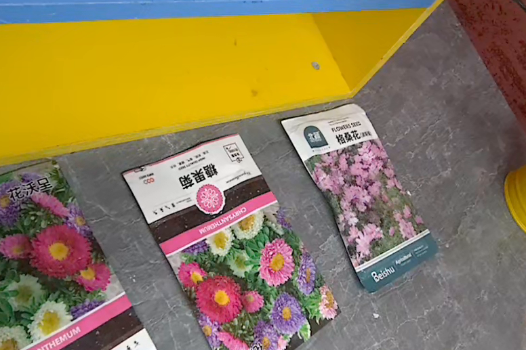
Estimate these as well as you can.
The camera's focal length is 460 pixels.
If you measured the flowered seed bag at [388, 238] with a tape, what would you get along its longest side, in cm? Digits only. 16.8
